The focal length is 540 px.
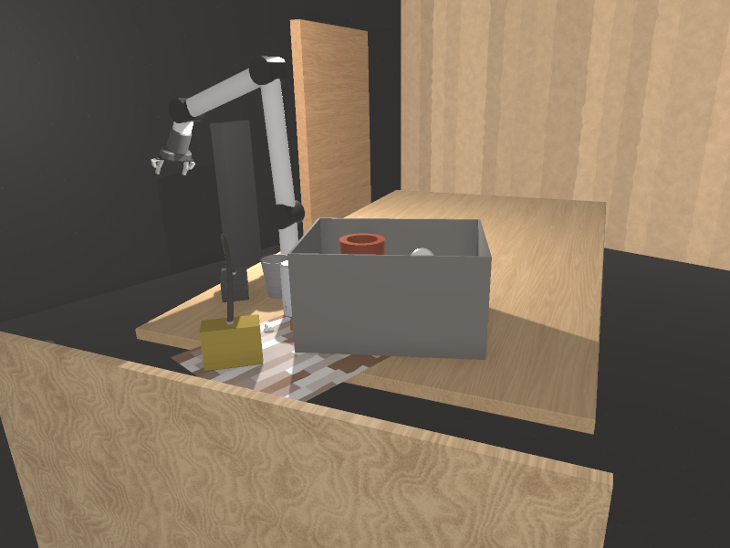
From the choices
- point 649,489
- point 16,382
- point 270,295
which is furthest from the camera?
point 649,489

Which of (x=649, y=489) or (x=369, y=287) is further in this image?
(x=649, y=489)

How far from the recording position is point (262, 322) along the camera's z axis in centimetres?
129.8

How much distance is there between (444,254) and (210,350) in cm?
60.9

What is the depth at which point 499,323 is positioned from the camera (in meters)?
1.265

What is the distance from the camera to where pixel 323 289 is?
1.095 m

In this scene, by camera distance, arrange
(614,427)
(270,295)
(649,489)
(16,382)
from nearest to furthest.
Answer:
(16,382) < (270,295) < (649,489) < (614,427)

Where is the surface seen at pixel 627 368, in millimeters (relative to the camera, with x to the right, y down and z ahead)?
(1243, 447, 2557)

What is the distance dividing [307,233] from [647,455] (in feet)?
5.170

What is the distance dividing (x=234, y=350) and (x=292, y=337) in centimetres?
17.0

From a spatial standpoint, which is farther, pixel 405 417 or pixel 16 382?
pixel 405 417

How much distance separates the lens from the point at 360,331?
43.93 inches

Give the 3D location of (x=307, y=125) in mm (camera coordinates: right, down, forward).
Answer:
(-294, -752, 2735)

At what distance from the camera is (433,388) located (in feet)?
3.310

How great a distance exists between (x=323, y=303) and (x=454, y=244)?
404 mm

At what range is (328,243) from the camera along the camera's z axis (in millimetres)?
1372

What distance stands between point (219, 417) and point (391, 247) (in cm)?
69.8

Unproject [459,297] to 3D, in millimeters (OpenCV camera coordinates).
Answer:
(186, 46, 1064)

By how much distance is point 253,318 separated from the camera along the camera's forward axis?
1114mm

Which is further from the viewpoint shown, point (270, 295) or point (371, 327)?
point (270, 295)

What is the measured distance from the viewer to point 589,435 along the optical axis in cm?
209.0

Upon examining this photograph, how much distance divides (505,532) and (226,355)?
0.642m

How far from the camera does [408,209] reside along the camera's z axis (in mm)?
2399
